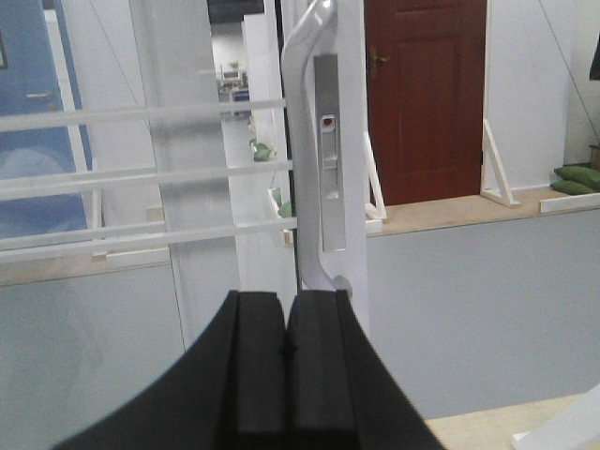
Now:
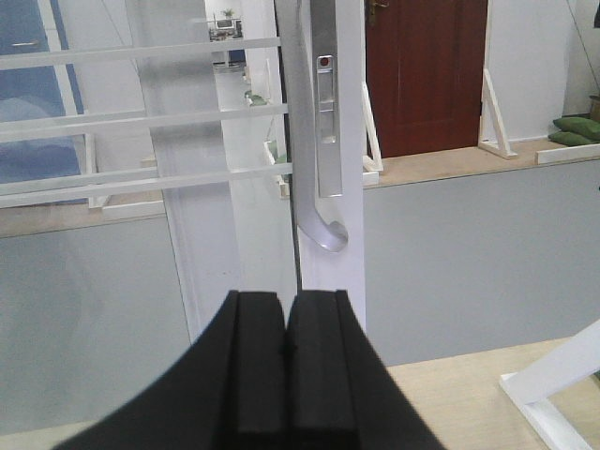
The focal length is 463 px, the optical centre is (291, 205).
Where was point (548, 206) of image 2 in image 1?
[554, 256]
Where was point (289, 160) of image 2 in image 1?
[293, 214]
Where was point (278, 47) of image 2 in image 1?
[284, 109]
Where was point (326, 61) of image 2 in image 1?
[329, 121]
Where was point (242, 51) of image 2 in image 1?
[249, 111]
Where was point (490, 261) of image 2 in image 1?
[497, 311]
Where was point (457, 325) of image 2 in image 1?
[465, 380]
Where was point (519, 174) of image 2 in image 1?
[523, 223]
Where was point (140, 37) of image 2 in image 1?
[153, 98]
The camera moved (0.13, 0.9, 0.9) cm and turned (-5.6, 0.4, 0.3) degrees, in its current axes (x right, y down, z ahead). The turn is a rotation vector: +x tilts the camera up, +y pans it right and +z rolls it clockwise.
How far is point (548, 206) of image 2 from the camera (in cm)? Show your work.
In image 1: (554, 256)
Lens distortion: small
Without the rotation = (554, 256) rotated by (5.6, -0.4, -0.3) degrees = (548, 209)
Disparity in y = 209 - 206 = 3 px, too small to triangulate
Estimated depth ~ 233.9 cm
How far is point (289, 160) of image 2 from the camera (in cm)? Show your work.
In image 1: (293, 214)
Lens distortion: small
Without the rotation = (293, 214) rotated by (5.6, -0.4, -0.3) degrees = (290, 169)
Disparity in y = 169 - 160 = 9 px, too small to triangulate
Estimated depth ~ 50.7 cm
